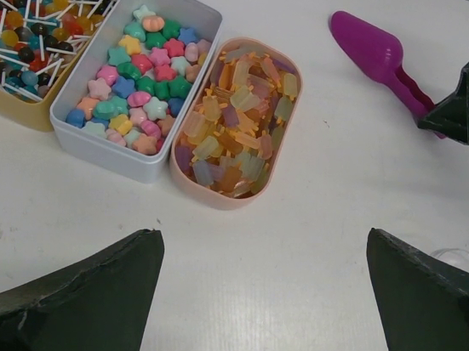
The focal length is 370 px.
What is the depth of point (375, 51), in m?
0.486
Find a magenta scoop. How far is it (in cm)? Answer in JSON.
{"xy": [370, 46], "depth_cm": 48.8}
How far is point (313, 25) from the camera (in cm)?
50.8
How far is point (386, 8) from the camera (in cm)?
57.3
